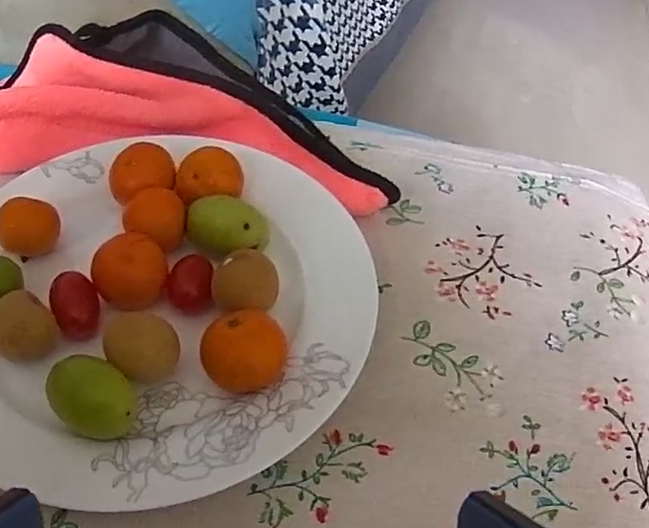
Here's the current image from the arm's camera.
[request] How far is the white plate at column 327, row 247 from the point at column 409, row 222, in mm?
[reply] I get 57 millimeters.
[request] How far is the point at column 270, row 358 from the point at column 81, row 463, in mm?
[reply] I get 78 millimeters.
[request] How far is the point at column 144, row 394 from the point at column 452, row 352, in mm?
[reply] I get 129 millimeters.
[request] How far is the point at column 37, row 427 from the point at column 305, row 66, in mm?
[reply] I get 372 millimeters.
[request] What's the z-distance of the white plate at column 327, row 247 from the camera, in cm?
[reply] 28.6 centimeters, roughly.
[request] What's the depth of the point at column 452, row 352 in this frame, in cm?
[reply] Somewhere near 26.9 centimeters.
